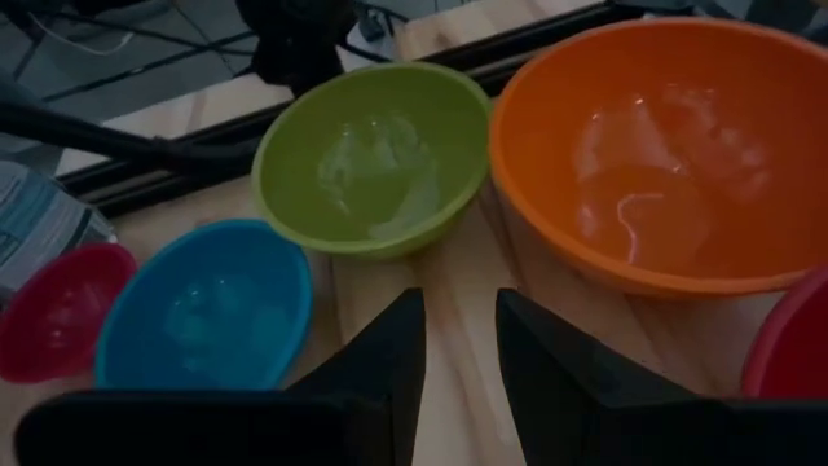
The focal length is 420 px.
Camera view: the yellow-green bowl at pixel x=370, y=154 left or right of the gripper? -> left
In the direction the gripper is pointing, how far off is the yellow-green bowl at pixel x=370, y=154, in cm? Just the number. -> 29.8
